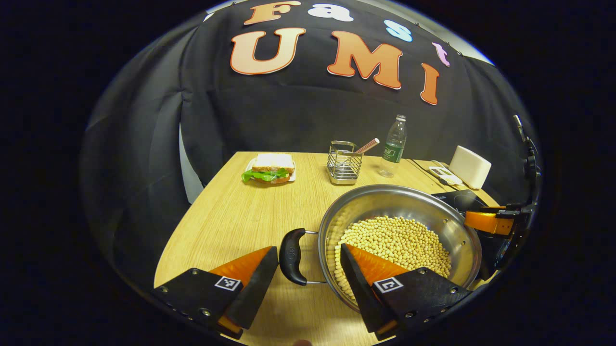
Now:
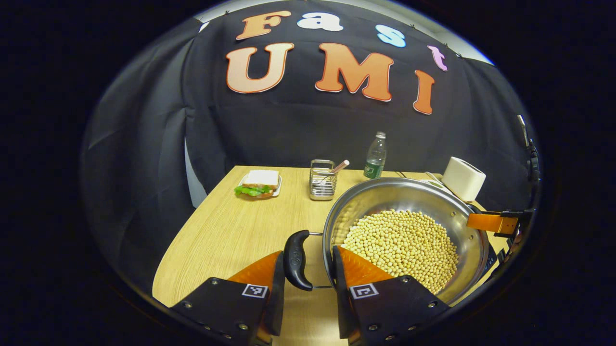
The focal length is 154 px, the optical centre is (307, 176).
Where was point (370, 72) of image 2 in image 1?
[381, 61]
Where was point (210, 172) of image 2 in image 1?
[206, 162]
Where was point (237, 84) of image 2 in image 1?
[242, 66]
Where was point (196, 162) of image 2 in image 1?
[191, 150]
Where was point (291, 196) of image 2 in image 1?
[309, 182]
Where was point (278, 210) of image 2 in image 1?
[299, 198]
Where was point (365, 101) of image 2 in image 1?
[377, 87]
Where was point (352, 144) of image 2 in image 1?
[364, 130]
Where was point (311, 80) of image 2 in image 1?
[323, 64]
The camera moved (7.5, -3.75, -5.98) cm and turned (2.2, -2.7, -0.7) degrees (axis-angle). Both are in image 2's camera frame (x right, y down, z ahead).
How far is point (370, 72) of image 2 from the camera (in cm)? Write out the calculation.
Match in image 1: (381, 61)
Lens distortion: too large to triangulate
Depth by eye ≈ 50.3 cm
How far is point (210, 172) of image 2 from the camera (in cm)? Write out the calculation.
Match in image 1: (206, 162)
Lens distortion: too large to triangulate
Depth by eye ≈ 74.0 cm
